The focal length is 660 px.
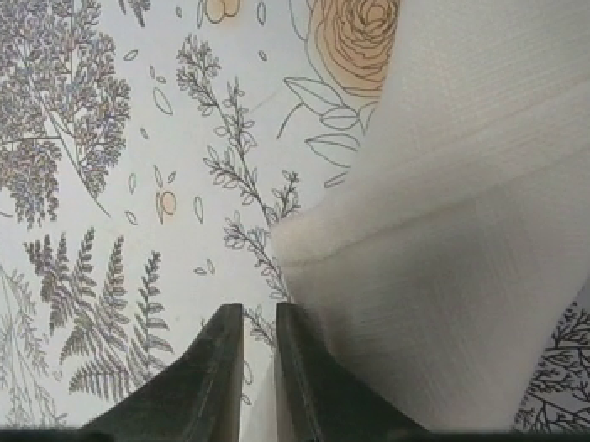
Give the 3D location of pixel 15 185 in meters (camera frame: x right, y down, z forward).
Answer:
(-0.118, -0.015, 0.274)

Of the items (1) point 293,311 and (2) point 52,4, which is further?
(2) point 52,4

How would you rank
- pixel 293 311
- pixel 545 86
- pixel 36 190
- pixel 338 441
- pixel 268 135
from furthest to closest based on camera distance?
pixel 36 190 → pixel 268 135 → pixel 293 311 → pixel 545 86 → pixel 338 441

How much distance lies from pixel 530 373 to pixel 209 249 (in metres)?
0.103

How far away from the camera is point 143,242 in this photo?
0.224m

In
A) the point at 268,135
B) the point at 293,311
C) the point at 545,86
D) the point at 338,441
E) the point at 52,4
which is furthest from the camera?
the point at 52,4

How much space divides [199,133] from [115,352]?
0.096 meters

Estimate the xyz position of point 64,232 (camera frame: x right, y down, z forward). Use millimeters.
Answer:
(-90, 5, 254)

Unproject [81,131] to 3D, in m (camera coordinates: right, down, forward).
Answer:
(-0.078, -0.032, 0.238)

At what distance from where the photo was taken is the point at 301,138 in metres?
0.174

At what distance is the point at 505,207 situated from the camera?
0.112 metres

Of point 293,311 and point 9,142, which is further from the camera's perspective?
point 9,142

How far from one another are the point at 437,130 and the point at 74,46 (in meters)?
0.161

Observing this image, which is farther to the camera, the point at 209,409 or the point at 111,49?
the point at 111,49

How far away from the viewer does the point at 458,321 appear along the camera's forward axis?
0.121 meters

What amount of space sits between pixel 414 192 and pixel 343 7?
6.2cm

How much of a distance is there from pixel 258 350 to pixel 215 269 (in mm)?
28

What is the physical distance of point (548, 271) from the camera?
115 millimetres

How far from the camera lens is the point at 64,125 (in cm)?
24.3

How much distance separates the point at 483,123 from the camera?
112 mm

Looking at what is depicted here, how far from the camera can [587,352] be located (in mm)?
135

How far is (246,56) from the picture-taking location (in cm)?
18.2
